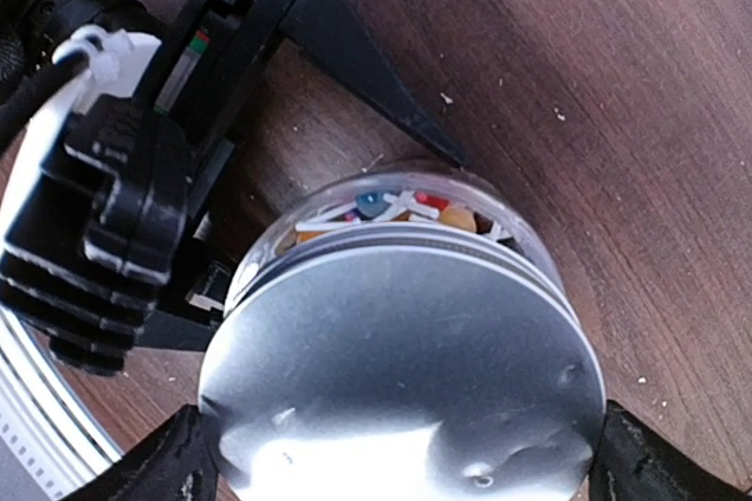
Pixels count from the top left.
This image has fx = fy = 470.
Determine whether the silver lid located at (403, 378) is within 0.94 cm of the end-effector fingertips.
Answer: nope
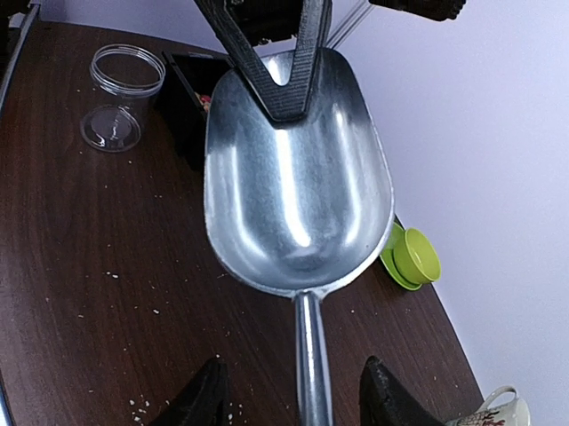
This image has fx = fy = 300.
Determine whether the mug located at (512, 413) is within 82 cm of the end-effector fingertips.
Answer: yep
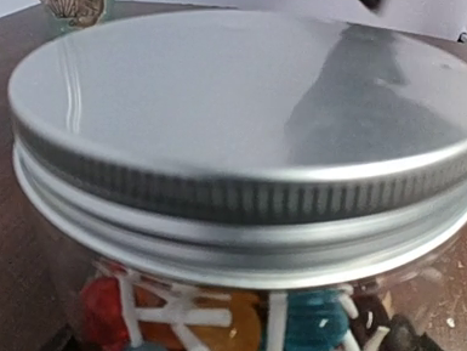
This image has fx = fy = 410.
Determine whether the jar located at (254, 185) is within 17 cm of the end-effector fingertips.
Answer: yep
